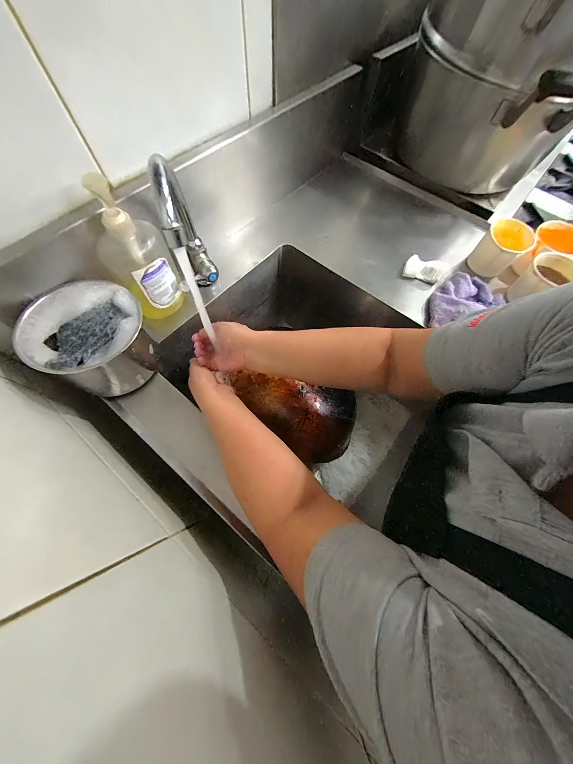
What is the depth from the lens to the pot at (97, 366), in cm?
38.5
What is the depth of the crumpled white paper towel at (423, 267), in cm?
54.0
